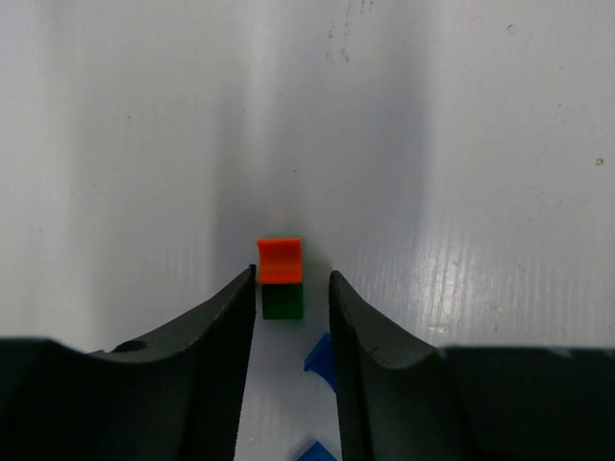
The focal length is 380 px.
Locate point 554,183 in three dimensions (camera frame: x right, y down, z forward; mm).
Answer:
(99, -19, 148)

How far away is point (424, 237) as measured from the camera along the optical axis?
0.150 metres

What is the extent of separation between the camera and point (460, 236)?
5.90 inches

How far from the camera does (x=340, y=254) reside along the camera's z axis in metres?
0.151

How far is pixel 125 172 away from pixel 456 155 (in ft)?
0.437

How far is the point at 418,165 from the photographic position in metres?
0.149

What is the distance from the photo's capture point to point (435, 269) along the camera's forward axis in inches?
5.93

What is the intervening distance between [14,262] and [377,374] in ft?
0.546

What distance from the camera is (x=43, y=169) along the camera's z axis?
0.499 feet

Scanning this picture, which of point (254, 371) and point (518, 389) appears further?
point (254, 371)

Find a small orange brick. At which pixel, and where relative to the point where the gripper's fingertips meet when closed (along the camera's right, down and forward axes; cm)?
(280, 259), offset (-0.4, -0.8, -1.0)

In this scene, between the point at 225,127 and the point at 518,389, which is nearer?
the point at 518,389

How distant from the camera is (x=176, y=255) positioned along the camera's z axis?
6.00 inches

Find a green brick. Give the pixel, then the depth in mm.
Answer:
(282, 302), 147 mm

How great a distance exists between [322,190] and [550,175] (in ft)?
0.298

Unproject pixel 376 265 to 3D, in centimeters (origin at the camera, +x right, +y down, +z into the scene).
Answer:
(2.8, 1.3, 15.1)

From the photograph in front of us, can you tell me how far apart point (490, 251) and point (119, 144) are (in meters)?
0.155

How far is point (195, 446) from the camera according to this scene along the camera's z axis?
0.250ft
